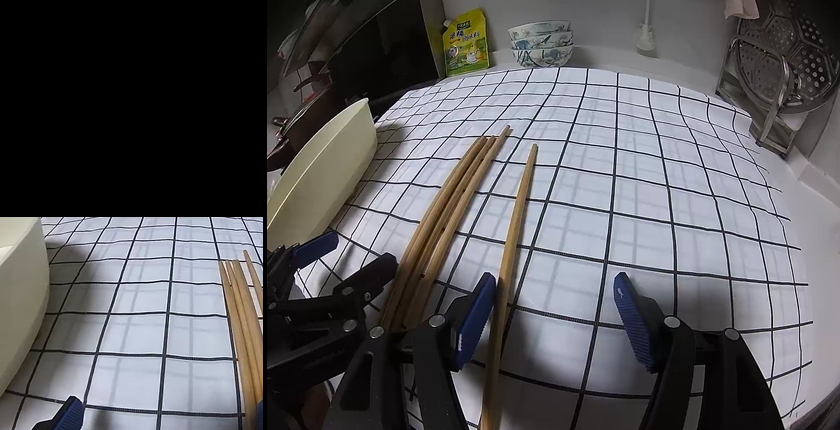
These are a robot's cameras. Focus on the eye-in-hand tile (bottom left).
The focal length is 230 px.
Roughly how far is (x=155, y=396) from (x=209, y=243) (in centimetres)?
18.4

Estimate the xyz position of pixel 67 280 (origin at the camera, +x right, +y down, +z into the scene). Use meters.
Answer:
(-0.065, -0.043, 0.225)

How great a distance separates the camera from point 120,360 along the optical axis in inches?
6.03

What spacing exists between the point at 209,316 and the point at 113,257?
0.412ft

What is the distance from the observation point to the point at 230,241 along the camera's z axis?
0.238 meters

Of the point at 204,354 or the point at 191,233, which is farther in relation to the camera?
the point at 191,233

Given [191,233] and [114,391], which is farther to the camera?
[191,233]

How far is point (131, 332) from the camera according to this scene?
0.554 feet

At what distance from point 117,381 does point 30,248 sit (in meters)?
0.105

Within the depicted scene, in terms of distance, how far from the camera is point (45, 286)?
0.182 m

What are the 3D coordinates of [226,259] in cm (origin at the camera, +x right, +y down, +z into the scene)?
(9.4, -6.7, 21.4)

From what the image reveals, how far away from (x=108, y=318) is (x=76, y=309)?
1.29 inches

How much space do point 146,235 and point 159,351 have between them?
0.168 metres

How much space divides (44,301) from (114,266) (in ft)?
0.274

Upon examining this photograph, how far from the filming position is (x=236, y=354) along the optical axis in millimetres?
142

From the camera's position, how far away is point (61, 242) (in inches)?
11.25

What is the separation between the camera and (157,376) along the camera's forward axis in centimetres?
14.1

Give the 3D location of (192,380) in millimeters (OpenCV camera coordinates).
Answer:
(37, 35, 135)

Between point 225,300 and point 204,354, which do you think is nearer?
point 204,354

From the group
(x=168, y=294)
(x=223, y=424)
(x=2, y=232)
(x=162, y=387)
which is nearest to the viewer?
(x=223, y=424)

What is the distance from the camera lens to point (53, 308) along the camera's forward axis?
0.201 meters

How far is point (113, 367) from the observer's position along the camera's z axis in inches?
5.91

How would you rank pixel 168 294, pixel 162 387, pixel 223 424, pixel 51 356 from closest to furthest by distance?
1. pixel 223 424
2. pixel 162 387
3. pixel 51 356
4. pixel 168 294
